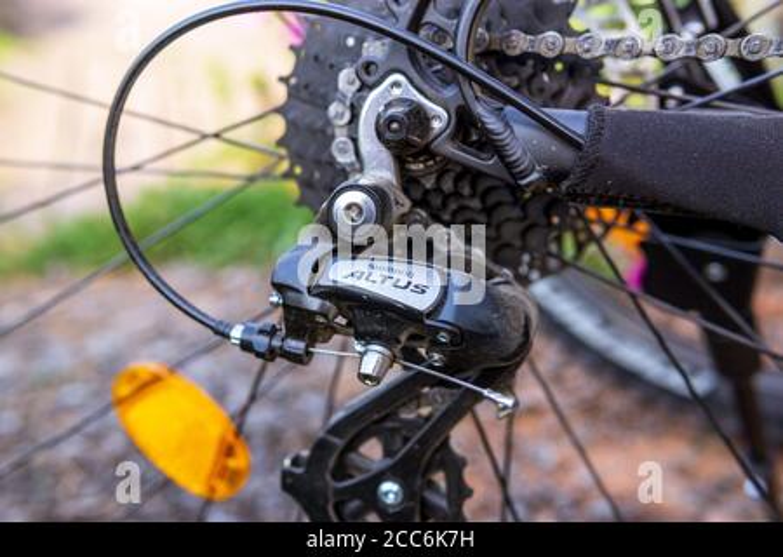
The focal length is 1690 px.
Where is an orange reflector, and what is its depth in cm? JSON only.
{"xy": [181, 430], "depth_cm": 64.5}
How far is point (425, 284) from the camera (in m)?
0.528
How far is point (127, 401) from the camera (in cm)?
64.9
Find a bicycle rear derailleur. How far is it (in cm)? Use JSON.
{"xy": [392, 331], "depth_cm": 53.4}
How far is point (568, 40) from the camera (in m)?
0.554
